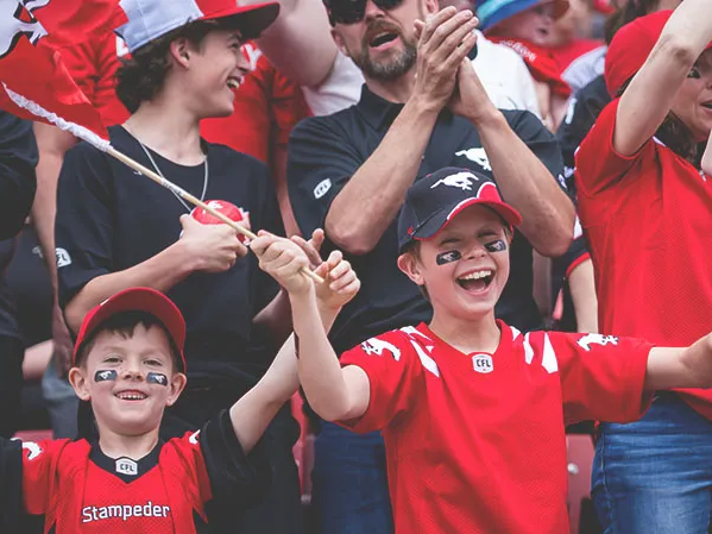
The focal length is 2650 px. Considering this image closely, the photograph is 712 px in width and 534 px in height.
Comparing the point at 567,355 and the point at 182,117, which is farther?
the point at 182,117

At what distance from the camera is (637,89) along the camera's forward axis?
22.9ft

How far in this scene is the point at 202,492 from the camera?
6925 mm

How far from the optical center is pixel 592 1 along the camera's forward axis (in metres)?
13.6

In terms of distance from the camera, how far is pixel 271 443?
25.1 ft

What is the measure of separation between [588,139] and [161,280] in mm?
1268

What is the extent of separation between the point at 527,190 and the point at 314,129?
1.09 m

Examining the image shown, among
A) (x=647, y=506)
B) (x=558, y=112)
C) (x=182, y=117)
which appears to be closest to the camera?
(x=647, y=506)

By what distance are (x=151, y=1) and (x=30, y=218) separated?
1763 mm

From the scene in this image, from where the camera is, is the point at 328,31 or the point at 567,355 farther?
the point at 328,31

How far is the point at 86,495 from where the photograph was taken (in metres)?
6.71

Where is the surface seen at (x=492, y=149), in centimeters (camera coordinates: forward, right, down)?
(756, 39, -34)

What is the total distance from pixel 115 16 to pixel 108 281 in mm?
934

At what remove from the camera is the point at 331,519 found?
756 cm

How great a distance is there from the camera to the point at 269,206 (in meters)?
8.34

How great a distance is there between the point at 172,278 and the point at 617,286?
1.25m

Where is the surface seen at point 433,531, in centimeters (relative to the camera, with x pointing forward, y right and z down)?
(644, 19, 64)

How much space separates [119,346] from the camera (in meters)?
7.13

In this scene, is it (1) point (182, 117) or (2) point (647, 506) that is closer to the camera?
(2) point (647, 506)

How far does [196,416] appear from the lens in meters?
7.59

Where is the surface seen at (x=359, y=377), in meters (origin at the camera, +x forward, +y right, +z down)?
(6.48, 0.01, 0.27)

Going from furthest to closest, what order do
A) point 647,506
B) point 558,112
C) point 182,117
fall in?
point 558,112 → point 182,117 → point 647,506

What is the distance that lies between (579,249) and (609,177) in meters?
2.13
